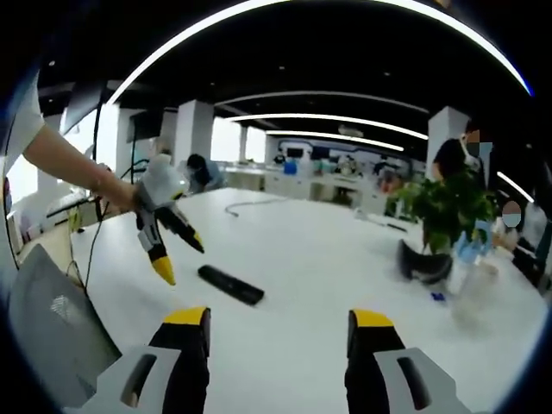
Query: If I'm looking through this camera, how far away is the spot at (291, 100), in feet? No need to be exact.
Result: Approx. 12 feet
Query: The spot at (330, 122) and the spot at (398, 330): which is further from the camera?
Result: The spot at (330, 122)
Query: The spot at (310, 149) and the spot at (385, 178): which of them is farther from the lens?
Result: The spot at (310, 149)
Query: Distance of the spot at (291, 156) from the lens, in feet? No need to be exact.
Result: Approx. 17 feet
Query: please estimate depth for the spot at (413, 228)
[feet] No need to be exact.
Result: Approx. 3 feet
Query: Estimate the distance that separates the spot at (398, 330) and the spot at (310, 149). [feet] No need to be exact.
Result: Approx. 18 feet
